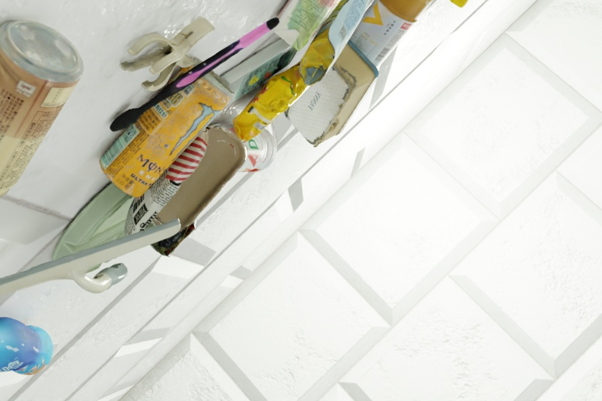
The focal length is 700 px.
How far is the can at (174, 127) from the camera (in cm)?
70.0
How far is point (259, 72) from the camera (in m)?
0.831
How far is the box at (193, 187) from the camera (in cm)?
76.1
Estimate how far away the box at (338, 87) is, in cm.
105.0
